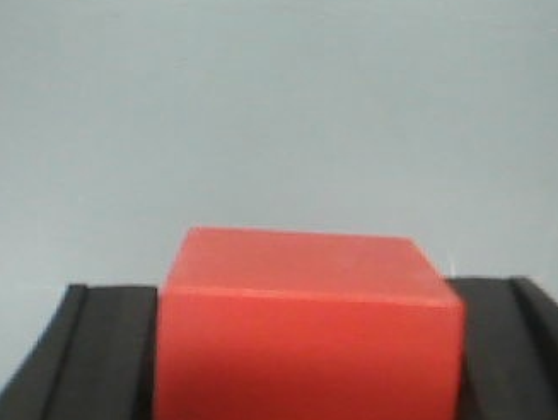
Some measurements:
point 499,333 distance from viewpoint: 102 mm.
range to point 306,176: 1315 mm.
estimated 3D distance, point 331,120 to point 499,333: 1290 mm.
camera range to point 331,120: 1380 mm.
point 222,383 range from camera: 97 mm.
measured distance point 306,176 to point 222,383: 1220 mm.
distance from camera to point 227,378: 97 mm.
